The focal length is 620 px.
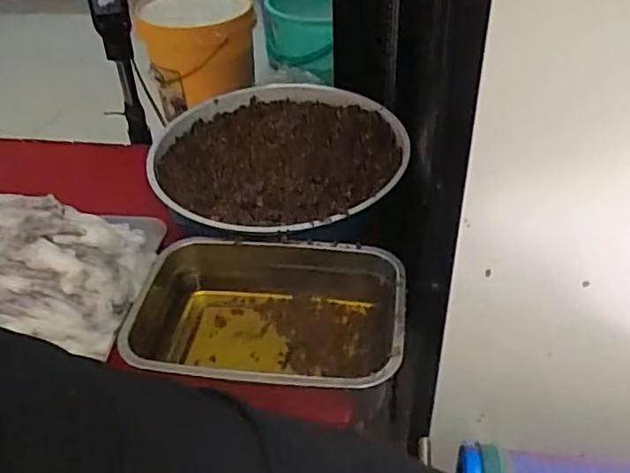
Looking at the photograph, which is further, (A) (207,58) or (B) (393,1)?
(A) (207,58)

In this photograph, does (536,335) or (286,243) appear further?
(286,243)

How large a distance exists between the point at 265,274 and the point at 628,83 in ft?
1.069

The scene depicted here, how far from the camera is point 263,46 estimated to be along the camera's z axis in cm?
150.7

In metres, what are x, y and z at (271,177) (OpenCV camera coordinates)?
(-0.046, -0.062, 0.659)

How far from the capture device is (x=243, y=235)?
0.540 meters

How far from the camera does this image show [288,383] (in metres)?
0.431

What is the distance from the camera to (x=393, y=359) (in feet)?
1.436

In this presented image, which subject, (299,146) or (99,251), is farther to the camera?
(299,146)

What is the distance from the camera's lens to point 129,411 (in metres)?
0.255

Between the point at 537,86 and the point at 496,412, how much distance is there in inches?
12.54

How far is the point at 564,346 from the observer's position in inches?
19.45

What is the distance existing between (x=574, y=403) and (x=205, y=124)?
46.9 centimetres

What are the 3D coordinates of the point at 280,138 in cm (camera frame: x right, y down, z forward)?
(-3.8, -10.7, 68.0)

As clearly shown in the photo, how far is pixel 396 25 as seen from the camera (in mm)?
781

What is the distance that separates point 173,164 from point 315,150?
0.151 metres

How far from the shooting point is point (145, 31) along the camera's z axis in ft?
5.176

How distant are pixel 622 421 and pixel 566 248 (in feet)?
0.688

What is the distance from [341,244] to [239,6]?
987 mm

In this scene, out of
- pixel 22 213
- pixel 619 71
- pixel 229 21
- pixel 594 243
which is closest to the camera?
pixel 619 71

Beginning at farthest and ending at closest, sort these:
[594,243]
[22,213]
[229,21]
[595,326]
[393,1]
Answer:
[229,21] → [393,1] → [22,213] → [595,326] → [594,243]

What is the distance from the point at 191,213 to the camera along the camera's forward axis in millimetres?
559

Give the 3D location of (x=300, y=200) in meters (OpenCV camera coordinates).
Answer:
(-0.015, -0.037, 0.645)
